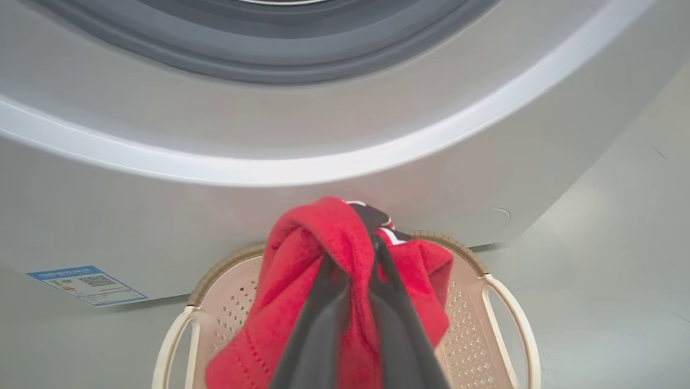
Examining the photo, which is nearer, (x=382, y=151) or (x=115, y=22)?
(x=115, y=22)

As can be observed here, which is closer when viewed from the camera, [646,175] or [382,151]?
[382,151]

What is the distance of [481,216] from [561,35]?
20.1cm

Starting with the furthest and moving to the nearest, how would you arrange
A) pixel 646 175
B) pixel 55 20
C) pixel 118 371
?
pixel 646 175 → pixel 118 371 → pixel 55 20

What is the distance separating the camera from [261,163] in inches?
8.22

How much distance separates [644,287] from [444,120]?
449 millimetres

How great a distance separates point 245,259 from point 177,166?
0.104 m

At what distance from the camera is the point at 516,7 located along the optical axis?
6.09 inches

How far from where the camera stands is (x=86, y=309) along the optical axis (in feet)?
1.151

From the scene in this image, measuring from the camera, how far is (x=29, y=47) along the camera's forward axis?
0.126m

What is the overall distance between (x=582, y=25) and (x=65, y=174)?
0.304 metres

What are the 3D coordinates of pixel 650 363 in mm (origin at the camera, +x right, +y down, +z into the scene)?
(376, 208, 345)

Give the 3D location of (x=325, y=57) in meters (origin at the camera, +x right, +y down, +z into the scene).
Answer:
(-0.010, -0.071, 0.157)

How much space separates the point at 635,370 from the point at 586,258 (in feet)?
0.481

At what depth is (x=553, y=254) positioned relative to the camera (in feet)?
1.397

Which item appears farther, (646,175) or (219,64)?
(646,175)

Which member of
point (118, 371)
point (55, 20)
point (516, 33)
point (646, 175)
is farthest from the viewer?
point (646, 175)

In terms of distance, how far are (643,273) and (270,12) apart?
1.920ft

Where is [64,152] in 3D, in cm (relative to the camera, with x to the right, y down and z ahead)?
(-15.2, -2.3, 16.2)

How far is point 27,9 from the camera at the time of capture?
0.114 metres

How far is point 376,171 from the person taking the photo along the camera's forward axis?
0.219 metres

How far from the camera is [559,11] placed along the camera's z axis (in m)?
0.158

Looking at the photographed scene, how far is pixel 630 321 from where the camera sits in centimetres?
37.3
